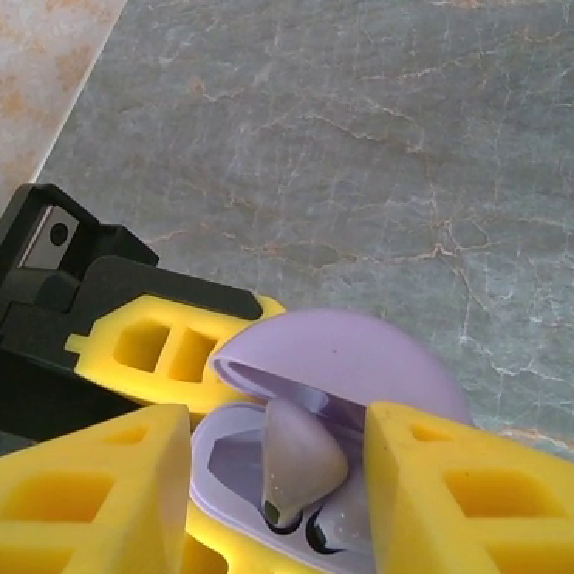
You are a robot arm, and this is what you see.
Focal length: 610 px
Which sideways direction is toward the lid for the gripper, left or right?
right
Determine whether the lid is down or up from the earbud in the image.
up
